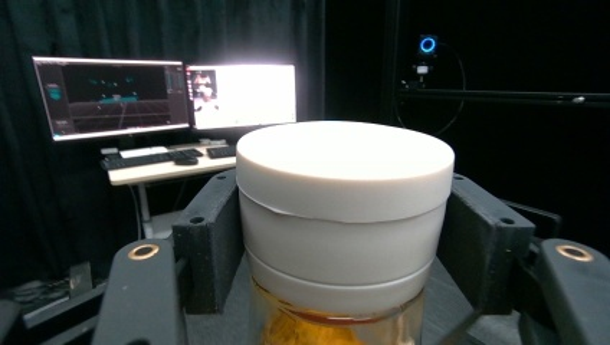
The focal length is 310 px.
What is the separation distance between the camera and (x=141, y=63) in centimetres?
140.5

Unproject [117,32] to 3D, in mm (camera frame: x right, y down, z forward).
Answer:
(-927, -694, 1527)

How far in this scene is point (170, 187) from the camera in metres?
1.64

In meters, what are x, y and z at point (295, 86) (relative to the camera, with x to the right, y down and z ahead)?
(-0.056, -0.497, 1.804)

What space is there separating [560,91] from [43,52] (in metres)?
2.05

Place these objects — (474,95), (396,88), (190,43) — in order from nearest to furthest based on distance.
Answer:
(474,95) < (396,88) < (190,43)

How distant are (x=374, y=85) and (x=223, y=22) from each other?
90.7cm

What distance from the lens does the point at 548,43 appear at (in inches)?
38.06

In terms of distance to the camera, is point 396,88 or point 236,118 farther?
point 236,118

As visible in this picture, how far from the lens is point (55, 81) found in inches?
48.60

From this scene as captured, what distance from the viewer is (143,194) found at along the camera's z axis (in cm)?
150.9

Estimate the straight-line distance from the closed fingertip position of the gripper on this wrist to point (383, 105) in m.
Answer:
1.36

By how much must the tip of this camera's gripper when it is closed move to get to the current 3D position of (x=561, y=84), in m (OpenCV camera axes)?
(0.779, -0.281, 0.838)

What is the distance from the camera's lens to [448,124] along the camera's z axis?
124.2 centimetres

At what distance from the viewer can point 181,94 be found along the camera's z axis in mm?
1534

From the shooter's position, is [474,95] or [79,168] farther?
[79,168]

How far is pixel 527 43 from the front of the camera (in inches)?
39.95

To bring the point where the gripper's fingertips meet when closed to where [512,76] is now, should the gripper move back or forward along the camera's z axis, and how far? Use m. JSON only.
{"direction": "forward", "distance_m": 0.949}

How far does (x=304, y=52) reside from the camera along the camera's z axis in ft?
6.30

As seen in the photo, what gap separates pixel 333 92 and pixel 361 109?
0.26m

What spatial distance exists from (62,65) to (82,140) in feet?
1.00

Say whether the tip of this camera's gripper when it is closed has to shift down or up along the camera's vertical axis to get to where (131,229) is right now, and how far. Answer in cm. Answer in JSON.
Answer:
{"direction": "down", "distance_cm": 30.5}

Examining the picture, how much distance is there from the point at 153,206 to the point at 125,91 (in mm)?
585

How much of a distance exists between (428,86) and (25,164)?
1855 mm

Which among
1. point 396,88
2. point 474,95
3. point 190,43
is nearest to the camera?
point 474,95

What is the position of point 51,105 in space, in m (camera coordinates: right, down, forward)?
(-1.018, -0.270, 1.241)

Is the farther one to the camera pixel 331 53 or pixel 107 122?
pixel 331 53
